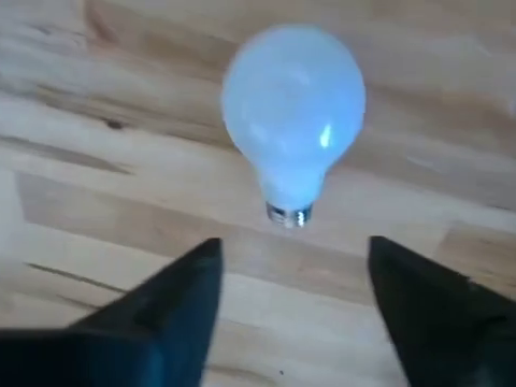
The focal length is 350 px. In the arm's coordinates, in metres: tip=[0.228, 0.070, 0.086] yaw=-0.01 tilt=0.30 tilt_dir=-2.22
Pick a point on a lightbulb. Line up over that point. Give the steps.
Lightbulb: at (292, 102)
Going straight down, the gripper lands at: (311, 177)
Error right in the image ≈ -0.009 m
Error up in the image ≈ 0.031 m
Image right, in the arm's axes = (cos(yaw), sin(yaw)) = (cos(-0.01), sin(-0.01)) = (1.000, -0.010)
Image up, in the arm's axes = (-sin(yaw), cos(yaw)) = (0.010, 1.000)
Move = error right × image right + error up × image up = -0.009 × (1.000, -0.010) + 0.031 × (0.010, 1.000) = (-0.009, 0.031) m
Target = tip + move = (0.228, 0.070) + (-0.009, 0.031) = (0.219, 0.101) m
Distance to move = √((-0.009)² + 0.031²) = 0.032 m
Already lined up (within 0.02 m)? 0.032 ≥ 0.02, so no
